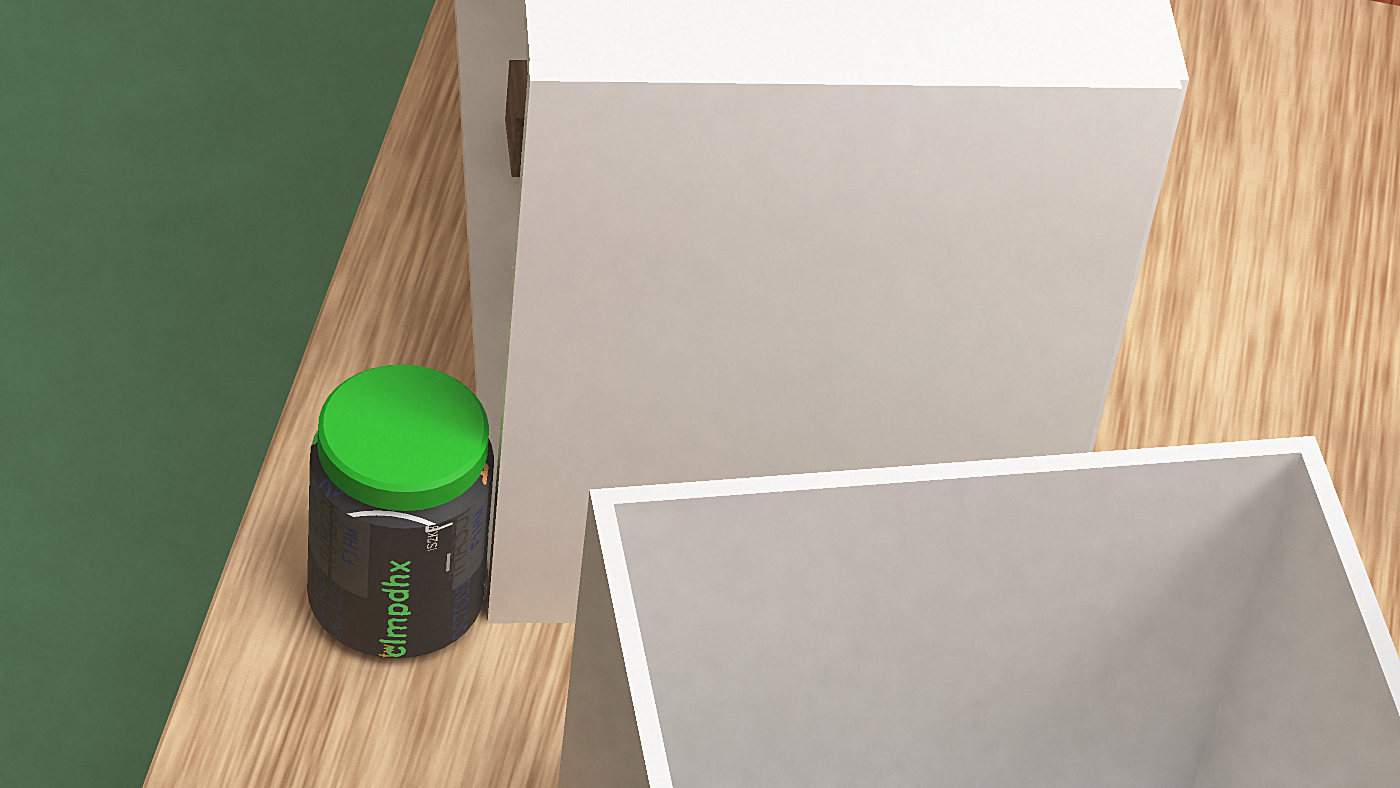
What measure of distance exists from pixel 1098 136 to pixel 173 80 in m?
1.433

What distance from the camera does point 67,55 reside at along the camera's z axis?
2640 millimetres

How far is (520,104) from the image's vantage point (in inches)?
63.83

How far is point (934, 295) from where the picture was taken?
4.462 ft

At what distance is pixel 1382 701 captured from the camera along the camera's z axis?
1.227 m

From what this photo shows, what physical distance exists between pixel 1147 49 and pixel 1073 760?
28.3cm

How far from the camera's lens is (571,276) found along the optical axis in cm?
133.7

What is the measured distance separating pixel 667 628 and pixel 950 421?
0.569 feet

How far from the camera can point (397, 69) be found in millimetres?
2662

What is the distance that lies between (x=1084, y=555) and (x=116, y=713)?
107.3 cm

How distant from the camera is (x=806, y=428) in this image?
4.626 feet

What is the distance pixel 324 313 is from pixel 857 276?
32.7cm

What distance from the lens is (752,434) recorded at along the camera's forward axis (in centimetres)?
141.0

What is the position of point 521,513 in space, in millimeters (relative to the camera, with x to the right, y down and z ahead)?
(-70, 47, 1434)

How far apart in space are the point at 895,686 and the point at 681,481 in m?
0.133

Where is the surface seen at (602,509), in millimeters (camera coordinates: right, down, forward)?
(-33, 39, 1240)

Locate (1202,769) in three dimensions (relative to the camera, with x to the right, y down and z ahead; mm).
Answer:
(195, 146, 1421)

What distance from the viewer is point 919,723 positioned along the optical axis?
1370mm
